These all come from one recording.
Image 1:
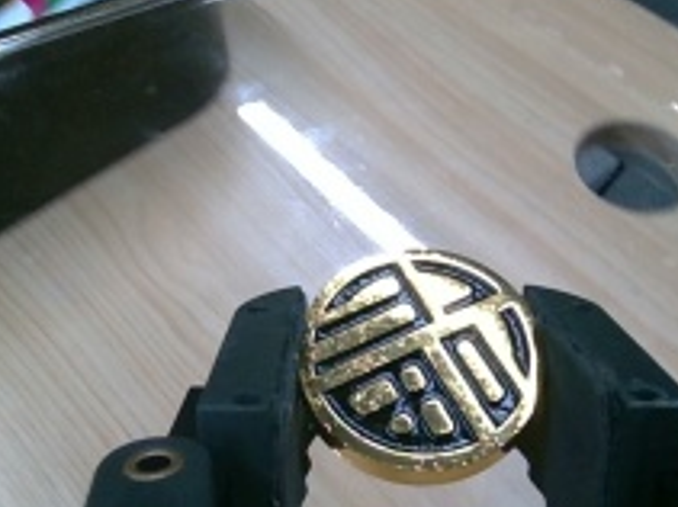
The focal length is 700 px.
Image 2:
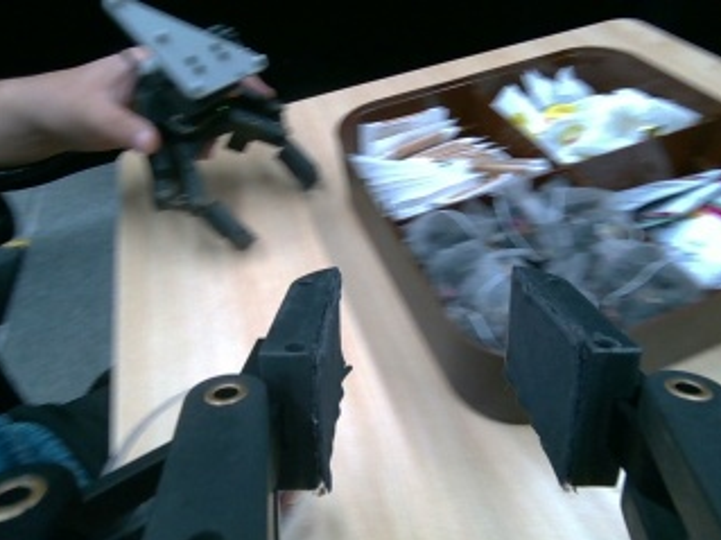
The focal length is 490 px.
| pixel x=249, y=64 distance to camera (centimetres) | 33 |
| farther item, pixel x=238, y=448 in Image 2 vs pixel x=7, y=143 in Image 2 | pixel x=7, y=143 in Image 2 |
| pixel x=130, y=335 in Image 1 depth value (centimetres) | 24 |
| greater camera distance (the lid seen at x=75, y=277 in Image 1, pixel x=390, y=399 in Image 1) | lid seen at x=75, y=277 in Image 1 |
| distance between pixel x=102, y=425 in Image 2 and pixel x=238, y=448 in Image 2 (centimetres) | 39 |
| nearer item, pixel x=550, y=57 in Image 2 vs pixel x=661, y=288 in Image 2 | pixel x=661, y=288 in Image 2 |
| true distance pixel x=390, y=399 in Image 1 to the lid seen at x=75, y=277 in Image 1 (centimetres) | 20 |
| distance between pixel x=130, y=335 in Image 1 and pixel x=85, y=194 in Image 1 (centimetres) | 7 |
